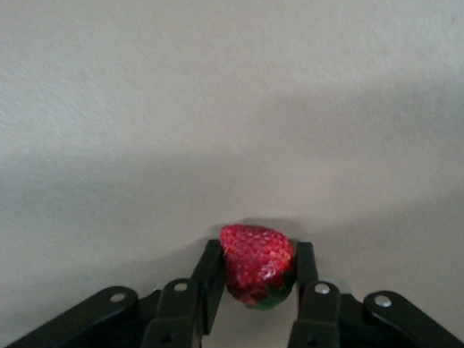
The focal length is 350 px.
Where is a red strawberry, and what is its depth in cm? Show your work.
Location: (257, 251)
Edges: (256, 226), (259, 308)
Size in the image = √((259 - 256)² + (308 - 226)²) = 82 px
Physical size ≈ 3.2 cm
Distance from the camera = focal length · physical size / size in the image = 350 · 3.2 / 82 = 13.7 cm
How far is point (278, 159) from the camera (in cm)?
15.9
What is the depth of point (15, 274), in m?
0.159
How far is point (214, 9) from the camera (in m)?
0.151
